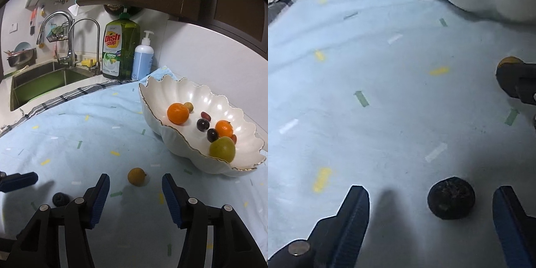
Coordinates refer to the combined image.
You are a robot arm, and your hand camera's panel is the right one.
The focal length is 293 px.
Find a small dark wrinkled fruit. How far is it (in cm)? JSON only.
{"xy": [451, 197], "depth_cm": 13.0}
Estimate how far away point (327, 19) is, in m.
0.265
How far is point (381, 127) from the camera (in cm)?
17.3
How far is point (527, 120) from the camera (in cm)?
17.4
